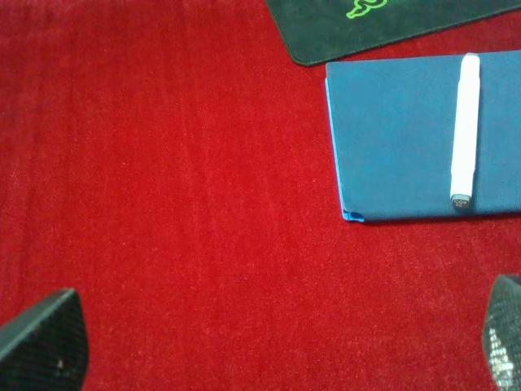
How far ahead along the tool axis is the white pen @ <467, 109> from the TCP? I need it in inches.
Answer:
11.9 in.
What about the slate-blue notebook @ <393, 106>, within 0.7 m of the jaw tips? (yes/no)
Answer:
Yes.
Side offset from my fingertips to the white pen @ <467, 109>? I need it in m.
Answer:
Right 0.165 m.
